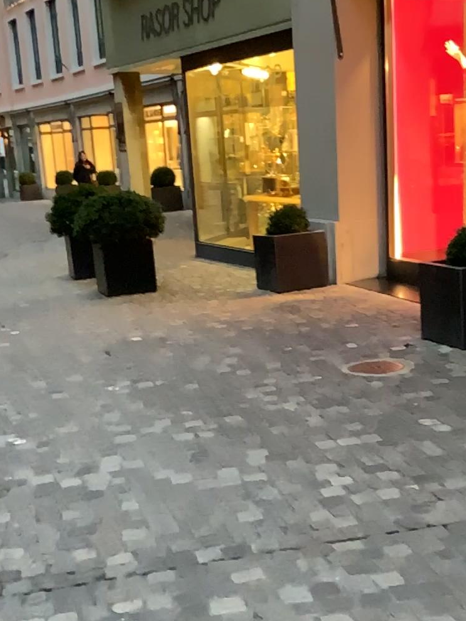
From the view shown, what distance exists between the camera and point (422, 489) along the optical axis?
12.1 feet

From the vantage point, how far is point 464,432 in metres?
4.31

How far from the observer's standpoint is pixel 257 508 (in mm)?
3617

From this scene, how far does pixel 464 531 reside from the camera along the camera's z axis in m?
3.25

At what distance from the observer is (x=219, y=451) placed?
4325mm

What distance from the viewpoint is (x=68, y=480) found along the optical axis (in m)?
4.13
